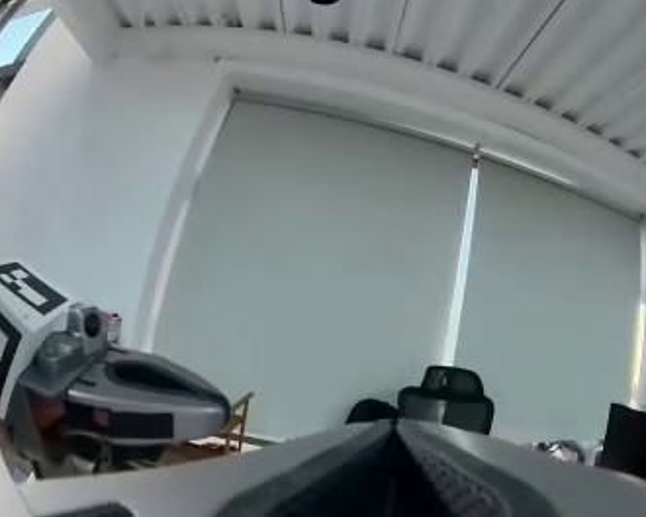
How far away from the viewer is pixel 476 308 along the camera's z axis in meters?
1.743

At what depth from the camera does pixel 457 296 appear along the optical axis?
1769 millimetres

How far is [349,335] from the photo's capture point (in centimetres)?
175.5

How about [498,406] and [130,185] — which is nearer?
[498,406]

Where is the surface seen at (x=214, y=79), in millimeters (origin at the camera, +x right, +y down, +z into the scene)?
(-805, -1255, 1961)

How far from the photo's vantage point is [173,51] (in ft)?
6.559

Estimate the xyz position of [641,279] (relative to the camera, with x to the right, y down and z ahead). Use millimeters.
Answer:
(2800, 139, 1703)

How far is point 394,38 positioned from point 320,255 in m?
1.507

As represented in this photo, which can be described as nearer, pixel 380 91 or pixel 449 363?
pixel 449 363

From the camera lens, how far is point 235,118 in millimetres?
2101

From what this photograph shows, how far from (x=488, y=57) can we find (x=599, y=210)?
5.357 feet

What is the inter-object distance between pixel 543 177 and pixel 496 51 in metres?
1.048

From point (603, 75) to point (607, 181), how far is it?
88.9cm

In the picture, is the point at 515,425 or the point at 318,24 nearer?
the point at 515,425

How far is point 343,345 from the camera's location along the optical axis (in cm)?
174.5

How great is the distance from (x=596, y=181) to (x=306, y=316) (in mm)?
2455

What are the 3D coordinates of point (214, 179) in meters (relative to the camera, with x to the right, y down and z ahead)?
(-0.742, -0.533, 2.003)

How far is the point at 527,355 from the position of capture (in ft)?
5.429

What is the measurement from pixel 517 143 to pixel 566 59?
66.6 centimetres

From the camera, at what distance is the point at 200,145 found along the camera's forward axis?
196.2 cm

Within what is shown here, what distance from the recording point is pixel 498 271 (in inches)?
70.32
